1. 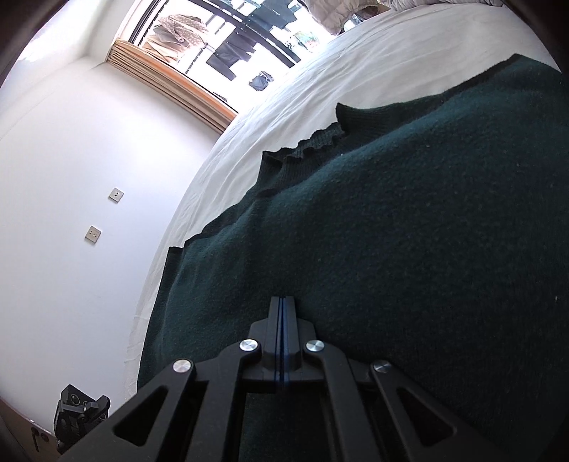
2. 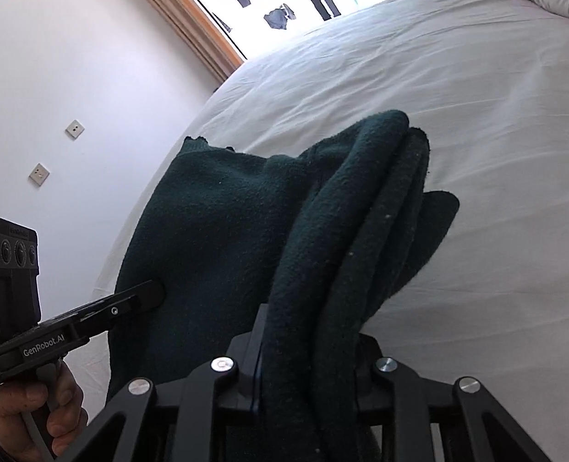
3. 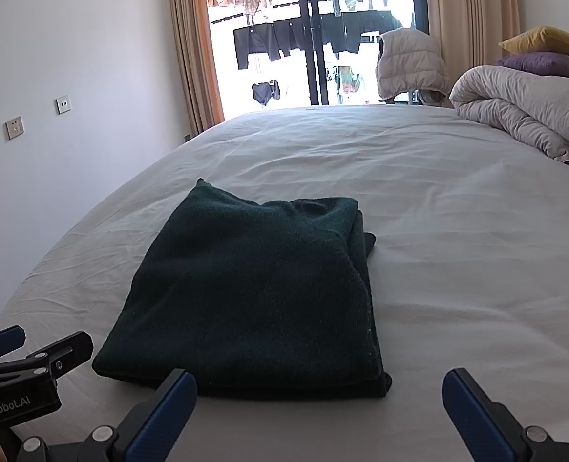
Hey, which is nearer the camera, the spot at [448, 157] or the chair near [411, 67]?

I'd say the spot at [448, 157].

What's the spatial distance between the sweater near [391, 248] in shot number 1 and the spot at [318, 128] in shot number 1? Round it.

21 centimetres or so.

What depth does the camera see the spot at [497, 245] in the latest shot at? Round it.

Its depth is about 31 centimetres.

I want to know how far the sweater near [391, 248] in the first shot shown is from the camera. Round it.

The camera is 9 centimetres from the sweater near [391, 248] in the first shot shown.

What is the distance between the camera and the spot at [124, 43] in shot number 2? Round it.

The spot at [124, 43] in shot number 2 sits about 150 centimetres away.

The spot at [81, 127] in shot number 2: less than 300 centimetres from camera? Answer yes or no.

Yes

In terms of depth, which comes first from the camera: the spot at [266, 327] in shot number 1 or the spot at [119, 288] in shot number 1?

The spot at [266, 327] in shot number 1 is nearer.

